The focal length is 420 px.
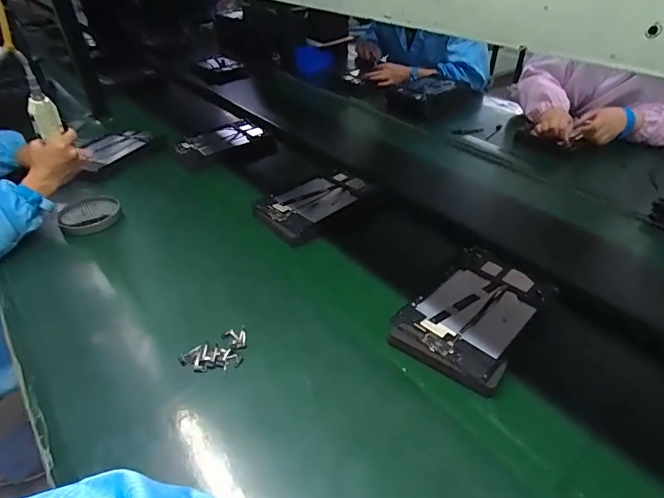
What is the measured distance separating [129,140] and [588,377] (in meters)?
1.160

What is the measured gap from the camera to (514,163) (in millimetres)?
1124

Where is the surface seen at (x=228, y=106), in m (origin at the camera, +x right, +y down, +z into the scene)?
(-0.343, -0.472, 1.396)

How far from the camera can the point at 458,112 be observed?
4.340 ft

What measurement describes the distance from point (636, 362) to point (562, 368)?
11.2 cm

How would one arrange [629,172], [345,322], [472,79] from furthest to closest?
1. [472,79]
2. [629,172]
3. [345,322]

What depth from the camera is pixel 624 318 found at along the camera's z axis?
0.725 metres

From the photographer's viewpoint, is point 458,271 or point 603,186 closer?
point 458,271

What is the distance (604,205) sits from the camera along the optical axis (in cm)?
90.6

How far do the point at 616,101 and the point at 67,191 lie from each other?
142.3 centimetres

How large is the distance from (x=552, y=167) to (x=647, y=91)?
348 mm

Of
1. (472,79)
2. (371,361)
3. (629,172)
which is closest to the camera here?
(371,361)

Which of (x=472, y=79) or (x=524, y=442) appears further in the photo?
(x=472, y=79)

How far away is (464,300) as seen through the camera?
64.6cm

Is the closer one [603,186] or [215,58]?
[603,186]

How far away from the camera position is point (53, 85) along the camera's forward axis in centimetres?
153.5

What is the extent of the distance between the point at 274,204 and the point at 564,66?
3.065 ft

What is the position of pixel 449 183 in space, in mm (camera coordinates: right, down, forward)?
(333, -186, 1199)

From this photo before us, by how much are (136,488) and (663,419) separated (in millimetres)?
765

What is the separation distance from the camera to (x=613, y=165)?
41.58 inches

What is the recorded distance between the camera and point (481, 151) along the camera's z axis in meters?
1.164

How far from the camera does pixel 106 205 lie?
34.37 inches

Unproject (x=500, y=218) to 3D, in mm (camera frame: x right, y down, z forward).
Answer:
(450, -83, 1127)
